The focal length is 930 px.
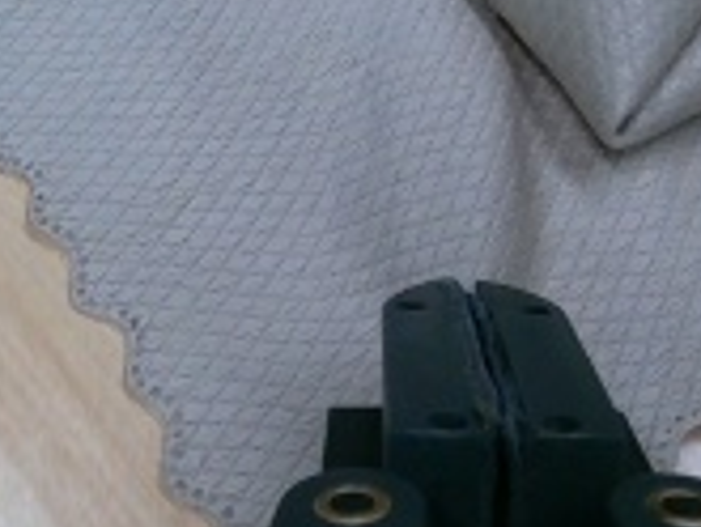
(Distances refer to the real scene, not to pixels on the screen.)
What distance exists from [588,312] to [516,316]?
19 mm

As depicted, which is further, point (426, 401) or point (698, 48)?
point (698, 48)

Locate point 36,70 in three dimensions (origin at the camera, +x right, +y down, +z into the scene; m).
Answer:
(-0.047, -0.029, 0.142)

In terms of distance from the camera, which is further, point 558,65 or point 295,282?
point 558,65

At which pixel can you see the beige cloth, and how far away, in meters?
(342, 95), 0.130 meters

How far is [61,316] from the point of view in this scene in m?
0.121

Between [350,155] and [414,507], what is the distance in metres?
0.059

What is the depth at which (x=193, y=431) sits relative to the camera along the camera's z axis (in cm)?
10.7

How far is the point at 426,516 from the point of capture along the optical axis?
68 millimetres

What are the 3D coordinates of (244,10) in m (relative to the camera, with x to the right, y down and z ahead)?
(-0.016, -0.039, 0.146)

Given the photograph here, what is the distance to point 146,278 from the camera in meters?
0.114

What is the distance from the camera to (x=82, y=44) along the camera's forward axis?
0.474 feet

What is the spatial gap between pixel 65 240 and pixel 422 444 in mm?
71

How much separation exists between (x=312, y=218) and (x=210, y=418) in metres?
0.027

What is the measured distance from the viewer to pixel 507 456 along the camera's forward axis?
0.077 m

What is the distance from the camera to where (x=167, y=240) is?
116 mm

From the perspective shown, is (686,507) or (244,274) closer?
(686,507)

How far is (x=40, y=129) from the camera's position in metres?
0.137
